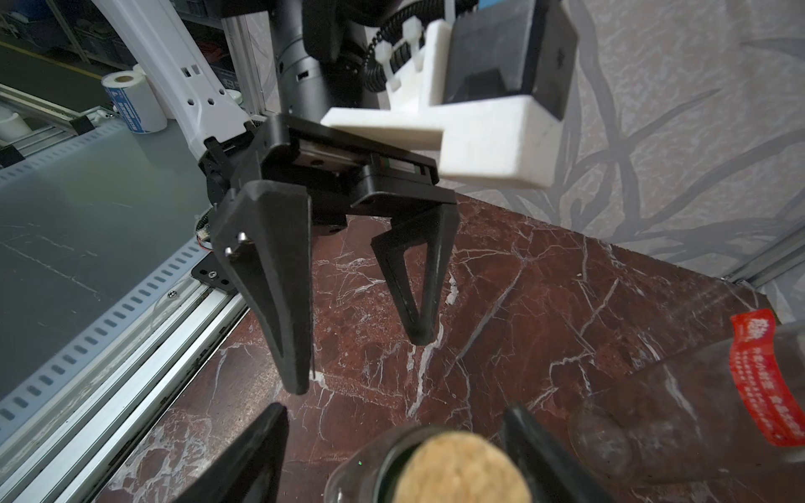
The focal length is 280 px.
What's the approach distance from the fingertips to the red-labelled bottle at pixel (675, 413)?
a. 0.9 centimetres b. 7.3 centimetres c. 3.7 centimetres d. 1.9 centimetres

b

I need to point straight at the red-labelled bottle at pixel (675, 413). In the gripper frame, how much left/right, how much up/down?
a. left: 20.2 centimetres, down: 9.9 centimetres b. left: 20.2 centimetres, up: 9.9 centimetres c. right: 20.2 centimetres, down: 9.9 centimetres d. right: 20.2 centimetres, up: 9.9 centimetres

c

